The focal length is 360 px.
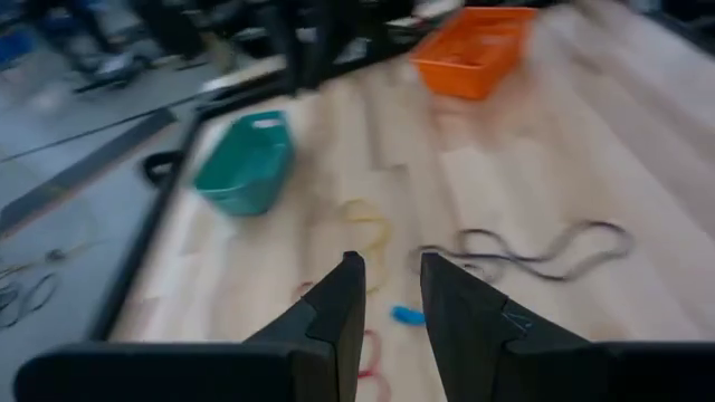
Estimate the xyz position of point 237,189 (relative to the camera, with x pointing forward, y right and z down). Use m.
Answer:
(0.424, -0.144, -0.018)

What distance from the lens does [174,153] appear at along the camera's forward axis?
23.70 inches

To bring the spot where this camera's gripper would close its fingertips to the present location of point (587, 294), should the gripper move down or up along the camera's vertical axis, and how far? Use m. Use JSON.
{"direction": "down", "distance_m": 0.051}

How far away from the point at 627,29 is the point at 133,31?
5385mm

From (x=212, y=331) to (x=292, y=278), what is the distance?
0.315 feet

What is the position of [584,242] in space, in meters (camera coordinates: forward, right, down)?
(0.310, 0.193, 0.033)

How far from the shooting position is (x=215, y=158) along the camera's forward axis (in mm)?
508

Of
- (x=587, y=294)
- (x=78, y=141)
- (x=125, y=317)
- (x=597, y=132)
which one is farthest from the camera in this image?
(x=78, y=141)

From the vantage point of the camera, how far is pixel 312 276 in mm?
377

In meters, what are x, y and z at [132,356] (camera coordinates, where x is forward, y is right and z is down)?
(0.035, -0.022, 0.015)

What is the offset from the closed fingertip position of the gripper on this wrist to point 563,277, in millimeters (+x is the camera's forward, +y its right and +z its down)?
(186, 157, 41)

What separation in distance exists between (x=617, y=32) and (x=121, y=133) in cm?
366.2

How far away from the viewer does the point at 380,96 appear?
569mm

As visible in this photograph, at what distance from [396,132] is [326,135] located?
109 mm

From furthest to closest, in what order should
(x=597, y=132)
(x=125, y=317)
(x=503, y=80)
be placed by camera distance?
(x=503, y=80)
(x=125, y=317)
(x=597, y=132)

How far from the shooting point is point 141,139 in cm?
296.1

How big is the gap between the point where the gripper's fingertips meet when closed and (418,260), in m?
0.25

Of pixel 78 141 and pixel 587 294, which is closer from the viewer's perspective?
pixel 587 294

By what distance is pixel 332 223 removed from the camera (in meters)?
0.42

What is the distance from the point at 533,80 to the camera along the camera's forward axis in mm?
477

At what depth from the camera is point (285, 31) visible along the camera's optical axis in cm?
31.2

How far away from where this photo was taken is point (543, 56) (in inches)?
19.91

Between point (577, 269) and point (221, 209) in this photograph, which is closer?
point (577, 269)

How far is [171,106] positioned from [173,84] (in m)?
0.47

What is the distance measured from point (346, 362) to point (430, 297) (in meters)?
0.03

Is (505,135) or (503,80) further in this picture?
(503,80)

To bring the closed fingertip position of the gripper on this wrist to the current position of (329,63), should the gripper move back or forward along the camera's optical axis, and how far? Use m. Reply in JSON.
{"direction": "forward", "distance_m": 0.197}
